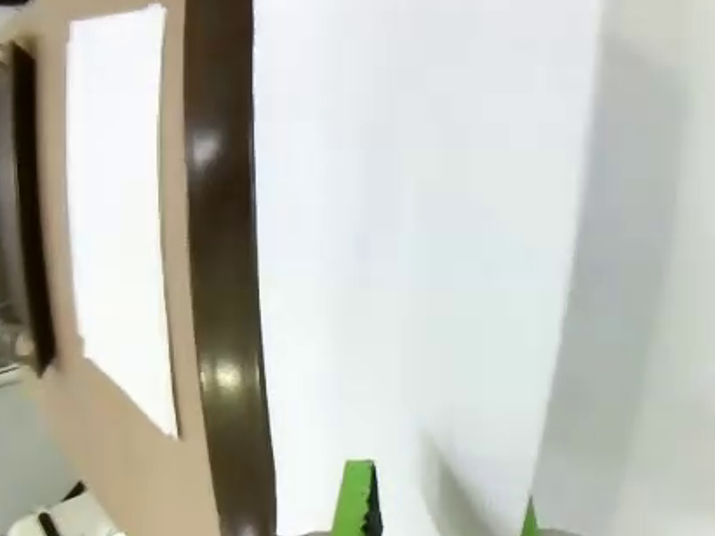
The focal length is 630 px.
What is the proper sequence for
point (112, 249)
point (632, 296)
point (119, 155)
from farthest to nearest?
point (112, 249) > point (119, 155) > point (632, 296)

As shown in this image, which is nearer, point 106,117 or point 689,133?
point 689,133

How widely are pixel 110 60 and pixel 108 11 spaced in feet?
0.13

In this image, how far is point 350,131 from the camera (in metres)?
0.22

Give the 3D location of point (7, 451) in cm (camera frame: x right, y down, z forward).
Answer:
(-283.0, 139.2, 433.3)

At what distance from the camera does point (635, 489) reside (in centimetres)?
16.6

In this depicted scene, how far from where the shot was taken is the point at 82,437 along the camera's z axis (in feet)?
2.24

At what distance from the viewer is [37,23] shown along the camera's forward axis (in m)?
0.59

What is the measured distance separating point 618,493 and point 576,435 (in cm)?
2.2

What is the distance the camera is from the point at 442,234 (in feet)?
0.61

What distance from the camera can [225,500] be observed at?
334 millimetres

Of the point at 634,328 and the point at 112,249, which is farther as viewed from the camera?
the point at 112,249

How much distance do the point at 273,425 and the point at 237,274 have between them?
0.260ft

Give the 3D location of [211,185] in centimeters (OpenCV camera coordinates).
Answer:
(-6.9, -3.9, 28.9)

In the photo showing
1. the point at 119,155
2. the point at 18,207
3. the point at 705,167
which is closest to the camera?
the point at 705,167

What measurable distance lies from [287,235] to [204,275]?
0.190ft

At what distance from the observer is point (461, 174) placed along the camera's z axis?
0.18 metres

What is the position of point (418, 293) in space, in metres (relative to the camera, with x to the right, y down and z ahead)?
(0.019, 0.008, 0.201)

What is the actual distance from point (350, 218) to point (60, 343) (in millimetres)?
565

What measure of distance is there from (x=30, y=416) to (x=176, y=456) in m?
4.81

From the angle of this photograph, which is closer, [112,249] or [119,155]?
[119,155]

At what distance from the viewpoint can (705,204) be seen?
13.9cm

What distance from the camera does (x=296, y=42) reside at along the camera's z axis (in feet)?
0.80
